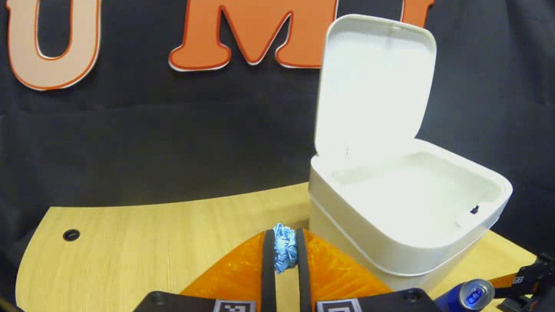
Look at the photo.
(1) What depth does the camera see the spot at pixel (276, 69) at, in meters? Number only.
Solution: 0.484
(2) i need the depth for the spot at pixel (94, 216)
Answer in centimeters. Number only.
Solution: 52.2
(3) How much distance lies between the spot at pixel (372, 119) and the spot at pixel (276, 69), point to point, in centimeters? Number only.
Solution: 26.7
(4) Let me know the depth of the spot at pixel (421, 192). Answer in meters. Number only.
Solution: 0.358
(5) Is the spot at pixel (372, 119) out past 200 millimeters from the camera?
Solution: Yes.
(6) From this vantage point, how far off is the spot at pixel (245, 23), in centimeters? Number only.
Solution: 40.0
